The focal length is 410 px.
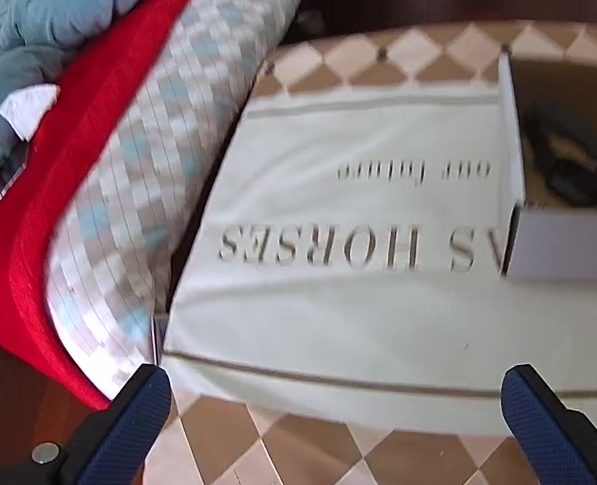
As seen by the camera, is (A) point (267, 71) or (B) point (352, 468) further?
(A) point (267, 71)

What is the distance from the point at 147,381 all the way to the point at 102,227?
0.29m

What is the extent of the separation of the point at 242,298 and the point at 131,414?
184mm

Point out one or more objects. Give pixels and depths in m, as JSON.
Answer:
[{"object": "cream cloth", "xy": [331, 302], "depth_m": 0.245}]

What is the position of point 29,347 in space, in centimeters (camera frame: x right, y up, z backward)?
(-30.9, -11.6, -37.6)

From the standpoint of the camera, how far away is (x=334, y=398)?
8.40 inches

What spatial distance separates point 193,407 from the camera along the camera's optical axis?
23.8 cm

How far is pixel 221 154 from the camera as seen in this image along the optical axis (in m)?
0.46

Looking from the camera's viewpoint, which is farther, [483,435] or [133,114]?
[133,114]

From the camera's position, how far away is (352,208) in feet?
0.91

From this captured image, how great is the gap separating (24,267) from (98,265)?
7.6 cm

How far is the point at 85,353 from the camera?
1.101 ft

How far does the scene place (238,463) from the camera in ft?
0.69

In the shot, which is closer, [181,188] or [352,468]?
[352,468]

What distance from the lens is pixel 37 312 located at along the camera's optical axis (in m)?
0.31

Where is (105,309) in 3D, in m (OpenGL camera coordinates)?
(-0.171, -0.058, -0.325)

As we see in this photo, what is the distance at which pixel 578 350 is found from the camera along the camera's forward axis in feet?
0.58

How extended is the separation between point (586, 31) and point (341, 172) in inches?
12.26
